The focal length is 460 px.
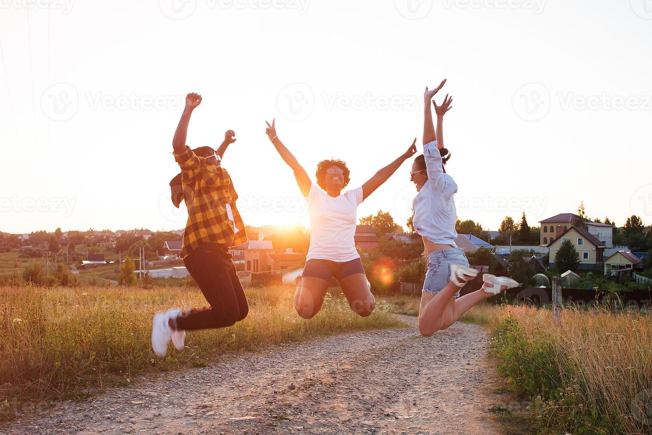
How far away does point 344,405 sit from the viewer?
9.71m

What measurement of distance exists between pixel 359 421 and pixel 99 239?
161ft

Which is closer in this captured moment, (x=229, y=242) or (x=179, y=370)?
(x=229, y=242)

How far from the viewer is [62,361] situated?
29.7 feet

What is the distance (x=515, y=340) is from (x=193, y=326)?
959 cm

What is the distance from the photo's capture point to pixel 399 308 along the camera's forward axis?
3056 centimetres

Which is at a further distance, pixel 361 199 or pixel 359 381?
pixel 359 381

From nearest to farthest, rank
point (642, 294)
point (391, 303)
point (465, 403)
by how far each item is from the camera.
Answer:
point (465, 403), point (642, 294), point (391, 303)

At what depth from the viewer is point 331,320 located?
18.5 meters

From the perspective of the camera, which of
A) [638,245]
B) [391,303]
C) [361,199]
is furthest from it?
[638,245]

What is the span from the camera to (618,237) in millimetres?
74188

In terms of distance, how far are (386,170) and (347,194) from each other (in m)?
0.56

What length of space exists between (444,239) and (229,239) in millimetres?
2258

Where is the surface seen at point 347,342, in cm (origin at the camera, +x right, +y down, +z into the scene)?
(77, 452, 1681)

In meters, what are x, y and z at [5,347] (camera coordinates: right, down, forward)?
(-6.04, 2.44, 8.72)

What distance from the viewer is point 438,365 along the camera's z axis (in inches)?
557

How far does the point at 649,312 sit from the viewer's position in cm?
1158

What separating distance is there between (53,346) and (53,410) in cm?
153

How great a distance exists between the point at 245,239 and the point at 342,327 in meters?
14.5

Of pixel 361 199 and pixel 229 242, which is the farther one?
pixel 361 199

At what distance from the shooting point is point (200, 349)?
12.2 metres

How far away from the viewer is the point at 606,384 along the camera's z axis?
23.1 feet

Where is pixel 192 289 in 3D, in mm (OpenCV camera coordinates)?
(-6209, 3358, 21562)
